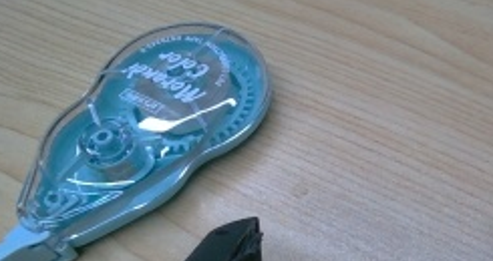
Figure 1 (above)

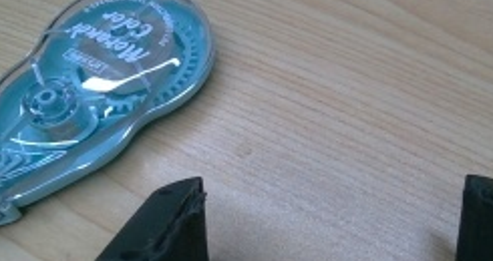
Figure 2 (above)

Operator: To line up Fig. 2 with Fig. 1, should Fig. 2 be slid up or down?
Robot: Down.
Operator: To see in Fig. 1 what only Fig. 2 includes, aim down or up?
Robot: Down.
